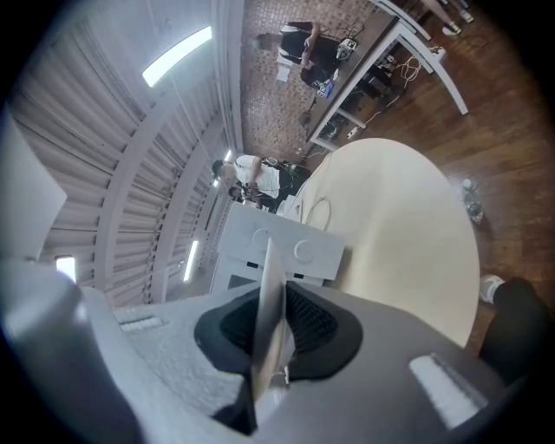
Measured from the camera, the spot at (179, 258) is 341.2 cm away.
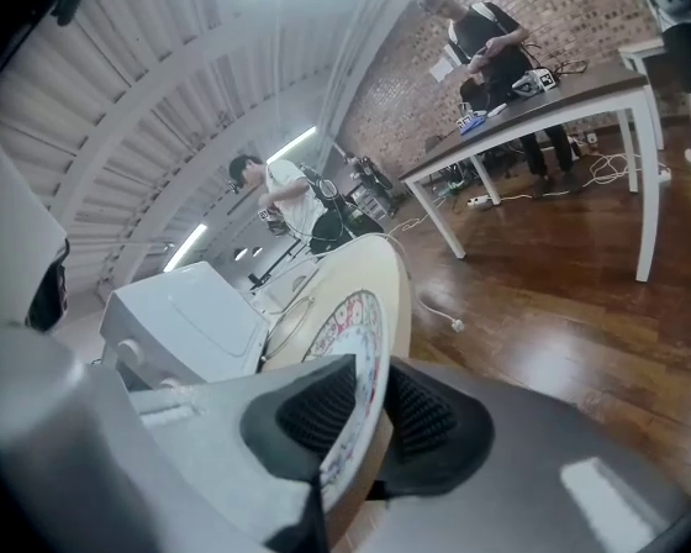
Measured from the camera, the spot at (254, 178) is 118.0 cm away.
